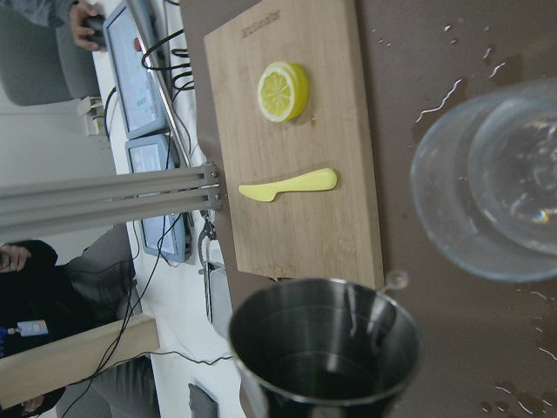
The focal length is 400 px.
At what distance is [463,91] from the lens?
0.323 metres

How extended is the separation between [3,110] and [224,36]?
205.0 cm

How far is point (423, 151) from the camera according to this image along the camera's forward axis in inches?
6.01

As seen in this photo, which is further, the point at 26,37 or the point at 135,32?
the point at 26,37

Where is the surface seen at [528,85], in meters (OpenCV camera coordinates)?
(0.179, -0.090, 0.288)

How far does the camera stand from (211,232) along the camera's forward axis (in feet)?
2.700

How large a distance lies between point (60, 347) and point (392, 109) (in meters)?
1.035

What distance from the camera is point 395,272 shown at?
1.311ft

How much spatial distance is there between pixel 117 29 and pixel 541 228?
1.031 meters

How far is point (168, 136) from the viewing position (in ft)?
2.915

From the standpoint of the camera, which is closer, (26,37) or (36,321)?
(36,321)

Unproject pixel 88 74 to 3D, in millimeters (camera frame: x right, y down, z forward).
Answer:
(-813, -584, 1724)

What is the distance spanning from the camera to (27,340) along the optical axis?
1.329 meters

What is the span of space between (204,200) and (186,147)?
0.879 feet

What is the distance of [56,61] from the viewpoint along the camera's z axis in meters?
1.752

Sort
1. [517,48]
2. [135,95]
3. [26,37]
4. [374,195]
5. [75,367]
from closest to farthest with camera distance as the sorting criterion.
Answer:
[517,48]
[374,195]
[135,95]
[75,367]
[26,37]

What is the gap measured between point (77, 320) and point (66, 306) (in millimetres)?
62

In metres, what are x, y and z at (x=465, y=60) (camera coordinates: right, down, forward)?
(0.146, -0.119, 0.317)

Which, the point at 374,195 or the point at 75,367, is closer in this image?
the point at 374,195

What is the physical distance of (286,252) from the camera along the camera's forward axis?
1.619ft

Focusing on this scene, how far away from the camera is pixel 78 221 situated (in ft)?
1.552

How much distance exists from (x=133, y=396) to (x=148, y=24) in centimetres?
113.3

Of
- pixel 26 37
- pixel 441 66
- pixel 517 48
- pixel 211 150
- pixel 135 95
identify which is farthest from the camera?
pixel 26 37
